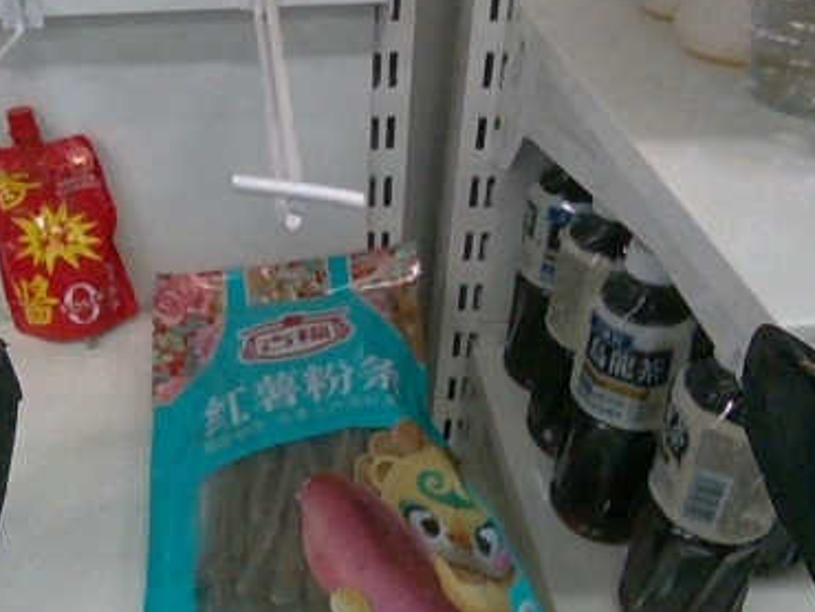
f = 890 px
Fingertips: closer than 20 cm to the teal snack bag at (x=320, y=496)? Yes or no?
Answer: no
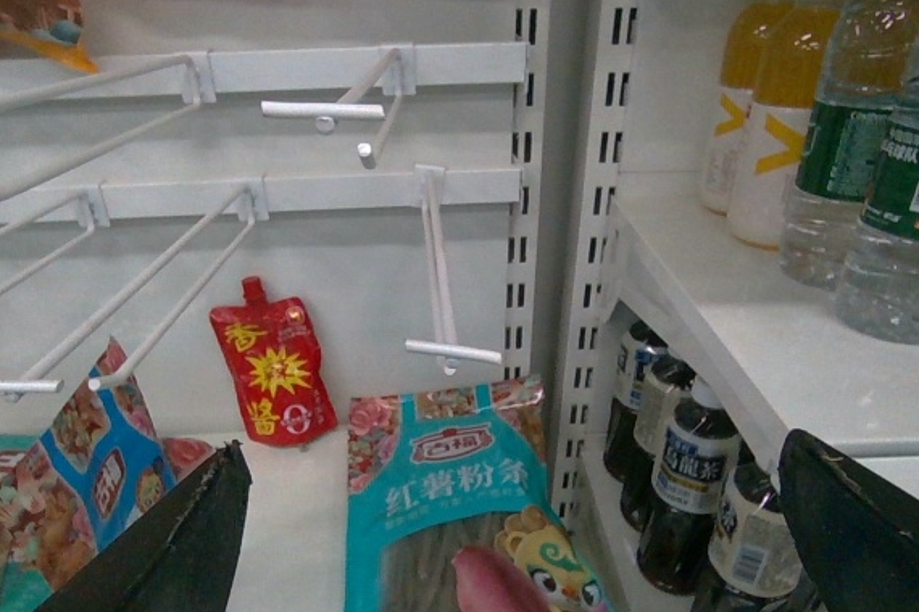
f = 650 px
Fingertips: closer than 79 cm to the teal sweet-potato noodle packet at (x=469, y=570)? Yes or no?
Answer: yes
